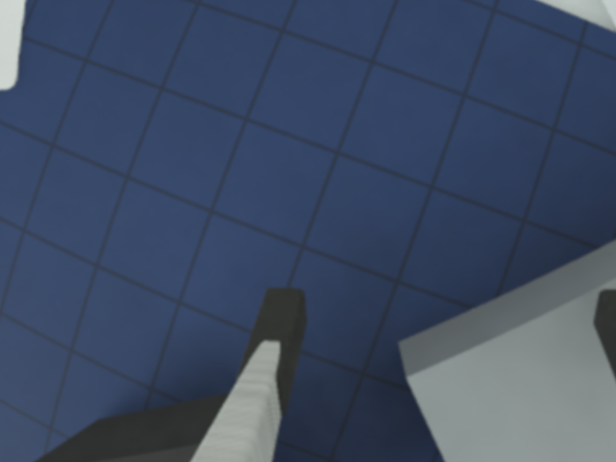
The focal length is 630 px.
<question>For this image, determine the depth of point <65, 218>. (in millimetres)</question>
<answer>179</answer>
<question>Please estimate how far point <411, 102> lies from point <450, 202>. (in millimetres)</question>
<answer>30</answer>
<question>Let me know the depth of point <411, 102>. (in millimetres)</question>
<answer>168</answer>
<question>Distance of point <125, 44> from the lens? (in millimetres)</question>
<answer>177</answer>
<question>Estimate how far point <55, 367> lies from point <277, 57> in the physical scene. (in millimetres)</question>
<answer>114</answer>
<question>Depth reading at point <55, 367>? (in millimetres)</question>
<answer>179</answer>
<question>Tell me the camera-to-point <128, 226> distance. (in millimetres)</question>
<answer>177</answer>
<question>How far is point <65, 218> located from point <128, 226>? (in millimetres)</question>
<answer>21</answer>
